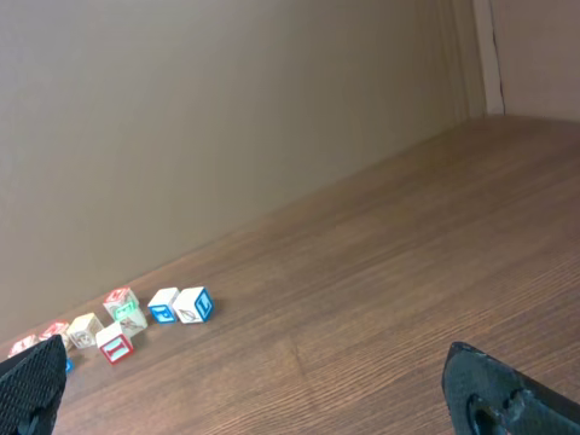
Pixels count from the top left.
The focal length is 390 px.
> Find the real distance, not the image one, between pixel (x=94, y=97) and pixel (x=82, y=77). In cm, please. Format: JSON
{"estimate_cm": 2.8}
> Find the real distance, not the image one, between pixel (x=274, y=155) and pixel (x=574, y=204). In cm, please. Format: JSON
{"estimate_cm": 38.3}
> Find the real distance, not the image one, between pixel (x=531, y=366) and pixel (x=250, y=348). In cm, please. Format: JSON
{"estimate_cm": 22.9}
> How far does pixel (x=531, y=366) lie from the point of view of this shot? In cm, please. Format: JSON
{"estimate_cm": 27.9}
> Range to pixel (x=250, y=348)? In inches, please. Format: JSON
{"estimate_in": 15.1}
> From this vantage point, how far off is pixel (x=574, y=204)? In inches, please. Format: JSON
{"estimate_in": 16.3}
